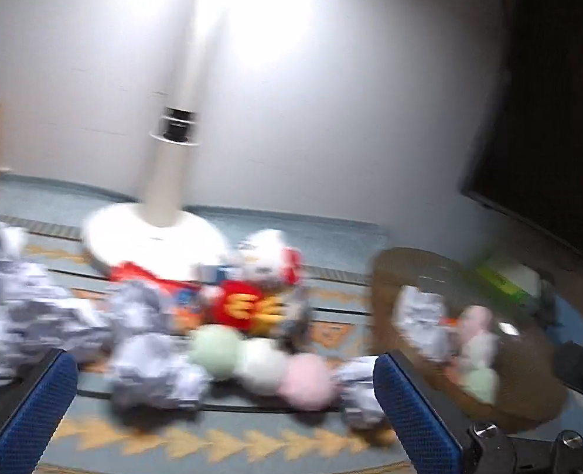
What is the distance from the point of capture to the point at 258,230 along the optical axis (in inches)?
19.15

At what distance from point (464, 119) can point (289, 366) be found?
1.585ft

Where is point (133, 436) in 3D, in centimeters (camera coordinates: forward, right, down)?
(18.3, -9.3, 12.5)

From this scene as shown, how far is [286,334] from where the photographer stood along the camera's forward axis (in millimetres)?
272

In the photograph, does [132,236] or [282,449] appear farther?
[132,236]

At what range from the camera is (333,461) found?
0.220 m

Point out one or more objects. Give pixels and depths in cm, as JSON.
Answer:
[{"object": "white ball", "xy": [265, 364], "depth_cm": 24.9}, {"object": "pink ball", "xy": [309, 382], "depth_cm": 25.1}, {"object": "red toy", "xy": [250, 309], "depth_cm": 27.7}, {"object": "green ball", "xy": [218, 347], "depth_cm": 24.4}]

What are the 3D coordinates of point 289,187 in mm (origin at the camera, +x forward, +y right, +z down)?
(497, -2, -69)

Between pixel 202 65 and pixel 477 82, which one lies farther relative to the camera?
pixel 477 82

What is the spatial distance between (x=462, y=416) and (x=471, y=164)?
0.442 metres

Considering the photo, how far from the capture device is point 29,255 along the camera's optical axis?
11.08 inches

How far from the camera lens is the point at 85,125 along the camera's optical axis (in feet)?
1.245

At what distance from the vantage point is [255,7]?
0.372 metres

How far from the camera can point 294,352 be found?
0.290 meters

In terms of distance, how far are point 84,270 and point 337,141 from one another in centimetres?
35.8

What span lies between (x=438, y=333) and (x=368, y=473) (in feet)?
0.430

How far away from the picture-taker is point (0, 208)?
0.325 m

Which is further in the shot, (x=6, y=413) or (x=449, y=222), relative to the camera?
(x=449, y=222)
